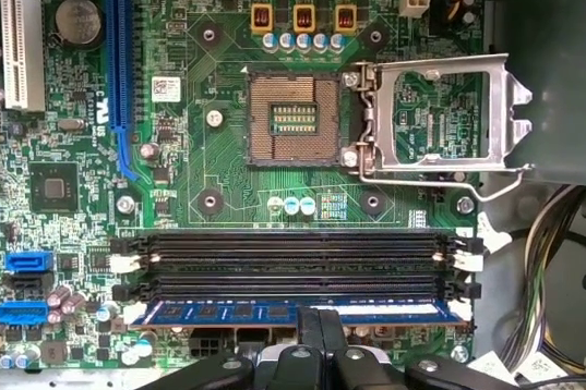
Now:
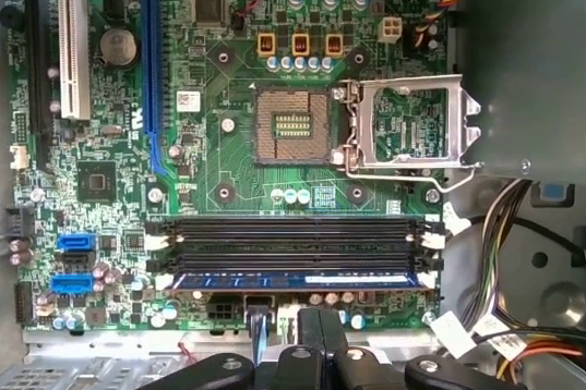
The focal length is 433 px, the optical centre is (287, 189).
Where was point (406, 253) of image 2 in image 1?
[433, 275]
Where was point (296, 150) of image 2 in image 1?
[298, 149]
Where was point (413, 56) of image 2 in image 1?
[442, 33]
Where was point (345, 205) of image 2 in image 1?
[358, 216]
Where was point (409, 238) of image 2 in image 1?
[437, 257]
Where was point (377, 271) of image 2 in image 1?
[397, 298]
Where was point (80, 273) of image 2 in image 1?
[34, 300]
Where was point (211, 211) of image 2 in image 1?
[194, 224]
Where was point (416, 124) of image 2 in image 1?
[445, 118]
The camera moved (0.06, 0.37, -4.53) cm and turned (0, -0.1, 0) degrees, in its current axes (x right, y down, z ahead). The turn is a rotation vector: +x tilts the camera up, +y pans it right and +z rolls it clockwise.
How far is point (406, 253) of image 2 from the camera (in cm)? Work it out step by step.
Same point in image 1: (433, 275)
Lens distortion: small
Without the rotation = (433, 275) rotated by (0, 0.1, 0) degrees = (434, 275)
Disparity in x = 434 - 406 = 28 px
Pixels from centre = 434 - 287 = 147 px
Depth = (focal length * move right - pixels from centre * move ahead) / disparity = (433 * 0.06 - 147 * (-4.53)) / 28 = (25.98 - (-665.91)) / 28 = 691.89 / 28 = 24.7 cm
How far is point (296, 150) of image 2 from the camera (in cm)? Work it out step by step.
Same point in image 1: (298, 149)
Lens distortion: small
Without the rotation = (298, 149) rotated by (0, 0.1, 0) degrees = (299, 149)
Disparity in x = 299 - 296 = 3 px, too small to triangulate
Depth ≈ 24.3 cm
